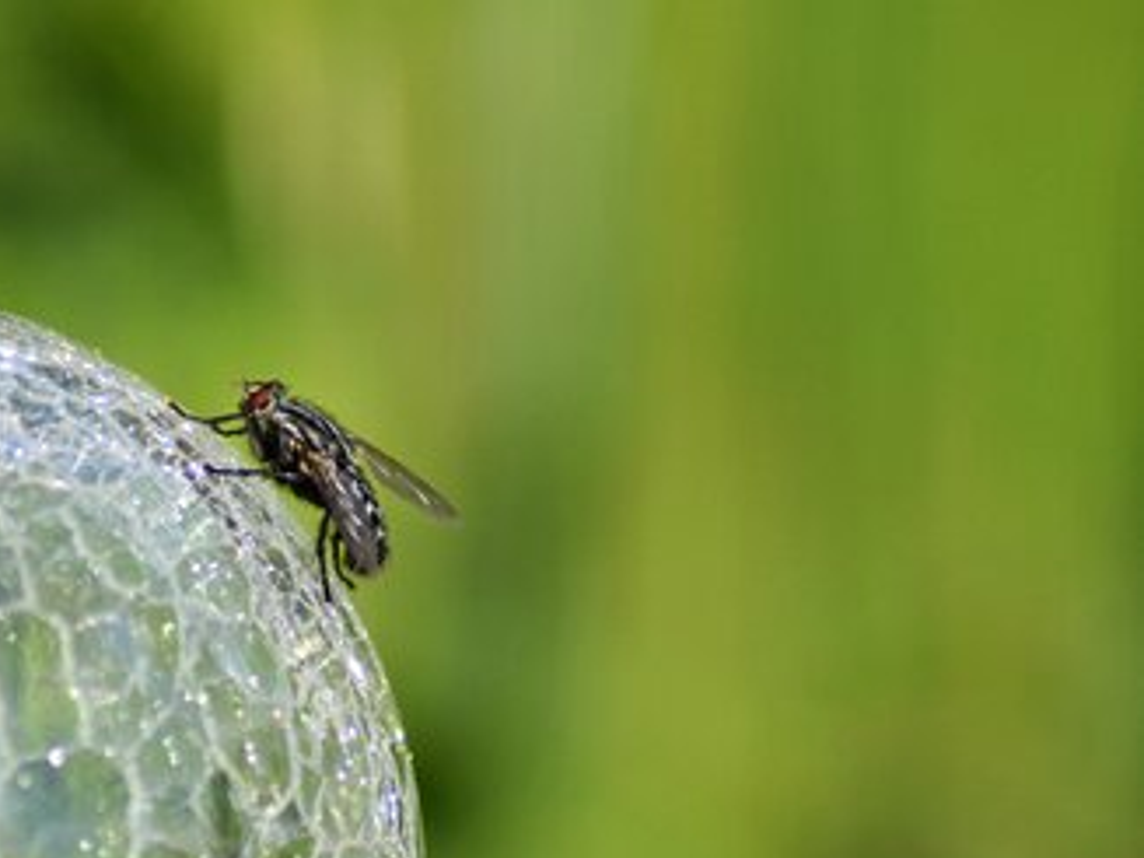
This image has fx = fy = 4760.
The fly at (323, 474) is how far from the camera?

about 21.0 cm

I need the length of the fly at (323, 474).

about 1.1 cm

